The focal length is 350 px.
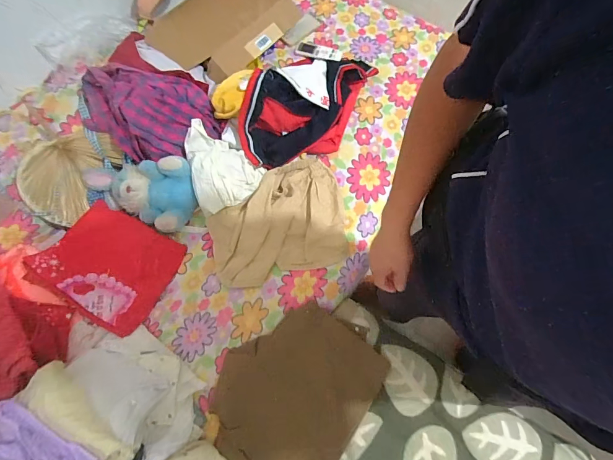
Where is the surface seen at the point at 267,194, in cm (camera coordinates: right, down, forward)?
(-10.6, -9.6, 94.7)

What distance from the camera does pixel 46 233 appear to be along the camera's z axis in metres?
0.97

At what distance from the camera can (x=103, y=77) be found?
0.96m

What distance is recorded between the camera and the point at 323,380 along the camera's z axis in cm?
83.1

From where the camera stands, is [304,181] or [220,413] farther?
[304,181]

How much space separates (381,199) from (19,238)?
99.7 centimetres

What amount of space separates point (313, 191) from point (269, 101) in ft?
0.91

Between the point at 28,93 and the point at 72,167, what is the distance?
1.033 feet

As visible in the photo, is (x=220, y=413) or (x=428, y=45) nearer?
(x=220, y=413)

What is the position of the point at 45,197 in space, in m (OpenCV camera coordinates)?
(-0.710, -0.088, 0.940)

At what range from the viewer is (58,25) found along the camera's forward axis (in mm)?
1060

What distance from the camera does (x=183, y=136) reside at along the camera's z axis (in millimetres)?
941

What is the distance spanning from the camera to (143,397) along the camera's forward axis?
2.451 ft

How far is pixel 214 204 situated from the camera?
0.94 meters

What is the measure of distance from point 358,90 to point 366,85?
0.04m

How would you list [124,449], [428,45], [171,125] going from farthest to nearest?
[428,45]
[171,125]
[124,449]

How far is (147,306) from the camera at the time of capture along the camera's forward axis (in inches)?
35.84

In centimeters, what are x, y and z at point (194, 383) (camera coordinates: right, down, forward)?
(-26.9, 36.8, 83.1)

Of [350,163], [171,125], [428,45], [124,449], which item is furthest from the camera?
[428,45]

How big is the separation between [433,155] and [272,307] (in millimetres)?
615

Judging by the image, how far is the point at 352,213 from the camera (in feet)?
3.18

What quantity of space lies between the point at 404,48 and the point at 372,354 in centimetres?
99.8

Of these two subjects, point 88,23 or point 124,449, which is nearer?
point 124,449
